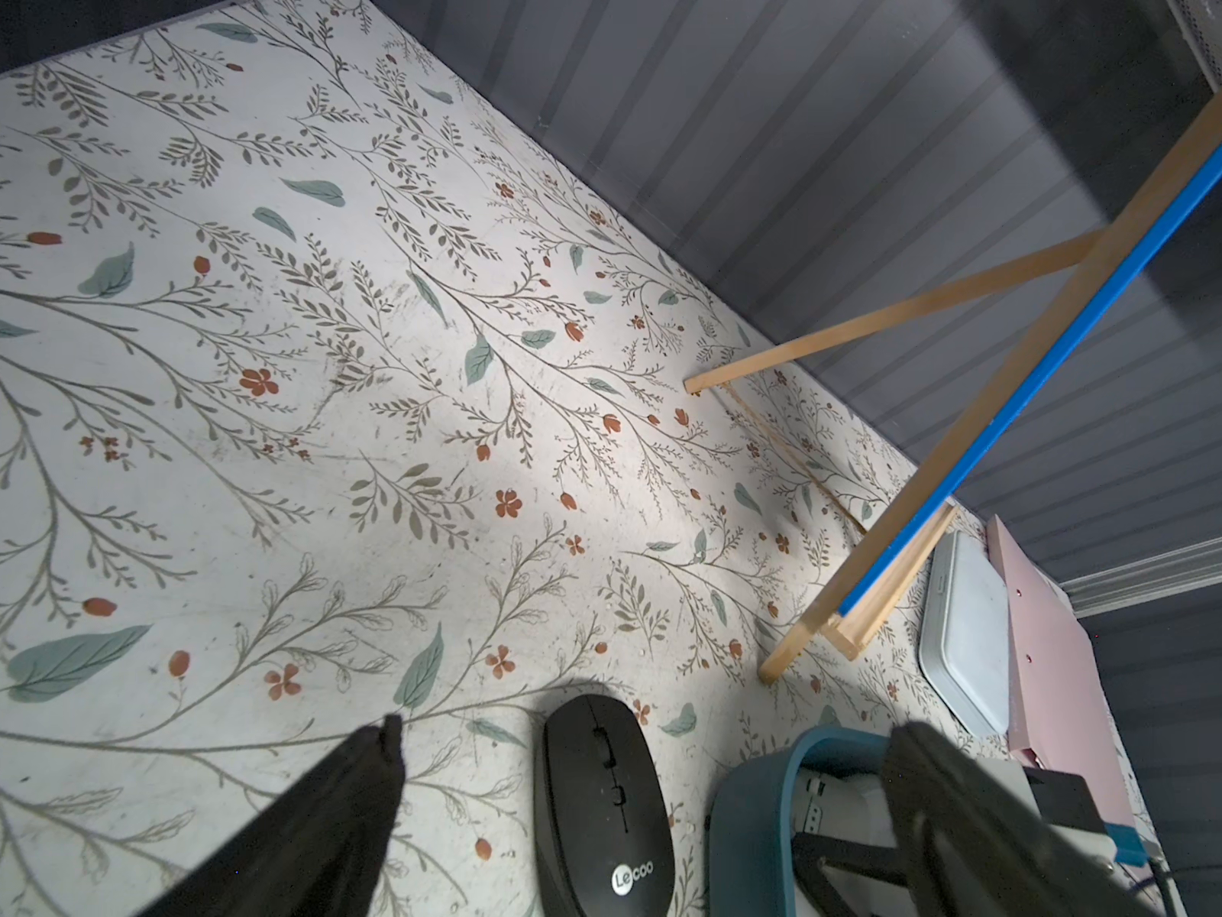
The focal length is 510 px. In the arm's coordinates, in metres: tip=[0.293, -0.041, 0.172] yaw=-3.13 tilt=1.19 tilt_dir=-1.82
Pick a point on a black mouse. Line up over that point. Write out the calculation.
Black mouse: pixel (603, 835)
Spot straight below the gripper: (409, 814)
Offset right in the picture ≈ 0.073 m
Offset up in the picture ≈ -0.005 m
Picture right, in the arm's axes = (cos(yaw), sin(yaw)) = (cos(-3.13), sin(-3.13)) = (-1.000, -0.012)
Picture up, in the arm's axes = (-sin(yaw), cos(yaw)) = (0.012, -1.000)
Move = offset right × picture right + offset up × picture up = 0.073 × (-1.000, -0.012) + (-0.005) × (0.012, -1.000) = (-0.073, 0.004) m
Target = tip + move = (0.293, -0.041) + (-0.073, 0.004) = (0.220, -0.037) m
Distance to move = √((-0.073)² + 0.004²) = 0.073 m
Lined up before the move (within 0.02 m)? 0.073 ≥ 0.02, so no
